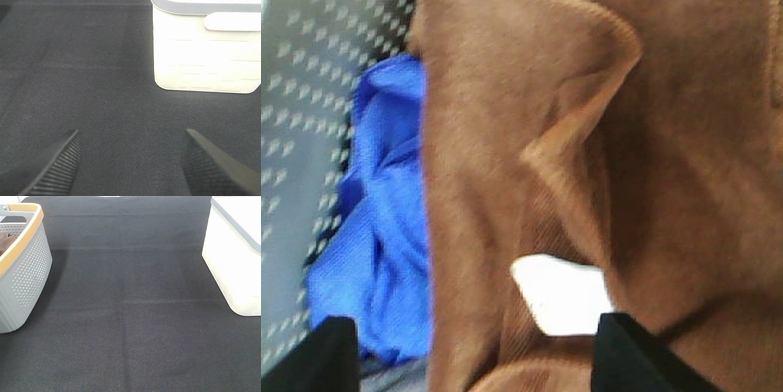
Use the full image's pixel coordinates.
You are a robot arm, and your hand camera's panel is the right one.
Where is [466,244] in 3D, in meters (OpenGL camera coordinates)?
(-0.021, -0.018, -0.215)

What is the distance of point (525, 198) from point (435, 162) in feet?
0.121

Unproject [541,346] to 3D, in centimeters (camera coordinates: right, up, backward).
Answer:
(0.6, -5.1, -19.8)

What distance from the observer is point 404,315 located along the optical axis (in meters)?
0.239

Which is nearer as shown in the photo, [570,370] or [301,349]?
[301,349]

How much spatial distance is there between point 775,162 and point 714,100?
0.031 meters

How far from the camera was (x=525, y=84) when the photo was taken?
23.2cm

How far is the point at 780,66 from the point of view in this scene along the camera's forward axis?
0.755 feet

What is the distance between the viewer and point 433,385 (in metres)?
0.212

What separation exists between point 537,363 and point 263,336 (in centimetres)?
10.7

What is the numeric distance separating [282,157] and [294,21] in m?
0.046

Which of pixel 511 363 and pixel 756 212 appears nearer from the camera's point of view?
pixel 511 363

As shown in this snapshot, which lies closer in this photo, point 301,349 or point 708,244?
point 301,349

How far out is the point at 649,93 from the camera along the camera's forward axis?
238mm

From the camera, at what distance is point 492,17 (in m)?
0.229

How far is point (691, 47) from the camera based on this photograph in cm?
23.1

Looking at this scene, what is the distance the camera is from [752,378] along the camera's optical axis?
217mm
